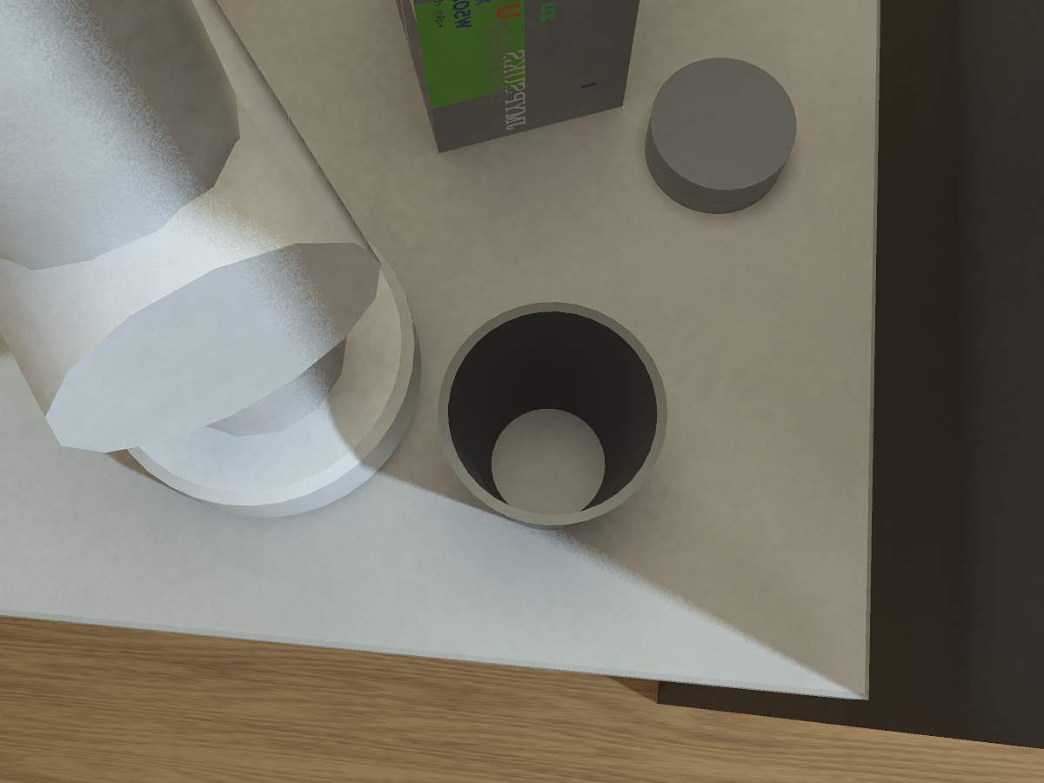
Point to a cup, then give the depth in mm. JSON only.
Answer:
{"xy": [552, 414], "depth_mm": 412}

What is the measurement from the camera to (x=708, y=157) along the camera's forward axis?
0.418 m

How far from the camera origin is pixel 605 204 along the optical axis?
0.437 metres

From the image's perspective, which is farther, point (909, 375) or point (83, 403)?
point (909, 375)

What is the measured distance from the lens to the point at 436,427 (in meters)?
0.415

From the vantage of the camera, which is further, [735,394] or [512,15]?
[735,394]

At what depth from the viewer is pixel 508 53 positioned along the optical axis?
0.387 m

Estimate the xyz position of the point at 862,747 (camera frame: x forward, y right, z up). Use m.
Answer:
(1.221, 0.368, -0.385)

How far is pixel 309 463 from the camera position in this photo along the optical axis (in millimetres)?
377

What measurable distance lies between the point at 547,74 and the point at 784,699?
14.99 inches

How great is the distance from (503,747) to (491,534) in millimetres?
884

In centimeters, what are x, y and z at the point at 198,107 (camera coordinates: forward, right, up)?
(21.6, -6.2, 5.4)

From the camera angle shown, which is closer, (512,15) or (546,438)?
(512,15)

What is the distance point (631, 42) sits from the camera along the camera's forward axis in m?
0.402

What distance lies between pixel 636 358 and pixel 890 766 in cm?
103.7

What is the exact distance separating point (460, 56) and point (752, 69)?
0.385ft

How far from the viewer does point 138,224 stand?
0.724ft

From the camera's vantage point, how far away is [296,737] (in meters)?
1.228
